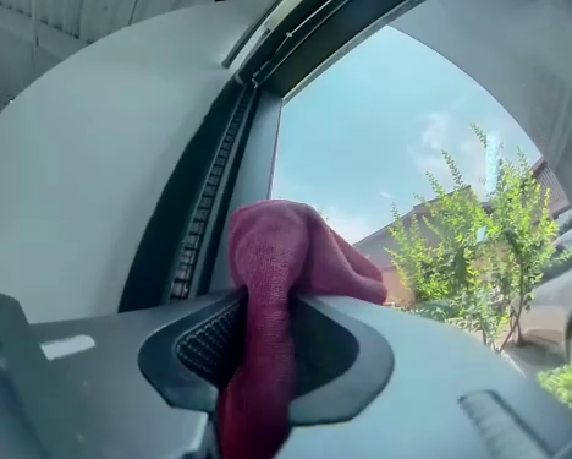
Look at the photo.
Q1. Now find how far the surface at (242,302) is from the surface at (249,214).
(a) 13 cm (b) 3 cm (c) 5 cm (d) 8 cm
A1. (c)

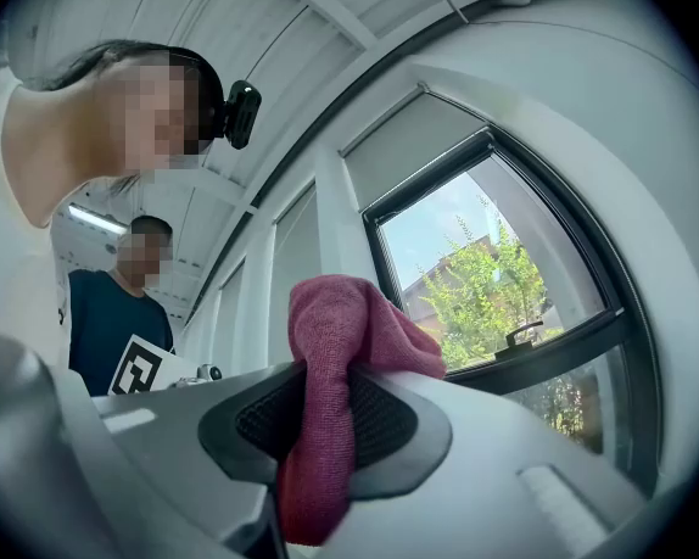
Q2. Now find how far the surface at (267,203) is from the surface at (238,123).
(a) 164 cm (b) 46 cm (c) 107 cm (d) 70 cm
A2. (a)

